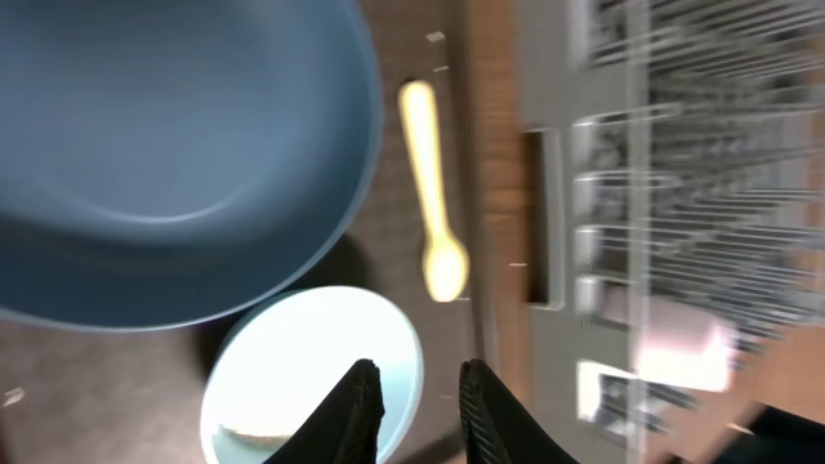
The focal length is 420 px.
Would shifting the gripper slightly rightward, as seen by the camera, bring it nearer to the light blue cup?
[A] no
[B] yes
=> [A]
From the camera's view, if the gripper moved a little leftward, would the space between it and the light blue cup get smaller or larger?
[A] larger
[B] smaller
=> [B]
